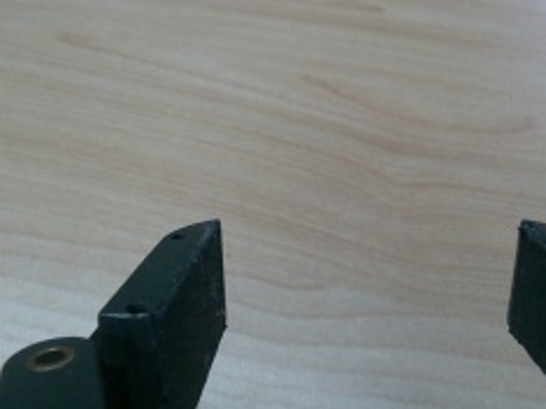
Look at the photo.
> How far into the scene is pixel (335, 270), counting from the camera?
0.167 meters
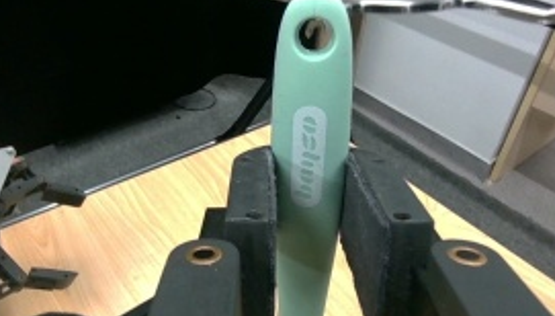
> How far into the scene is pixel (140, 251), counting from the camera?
0.535 meters
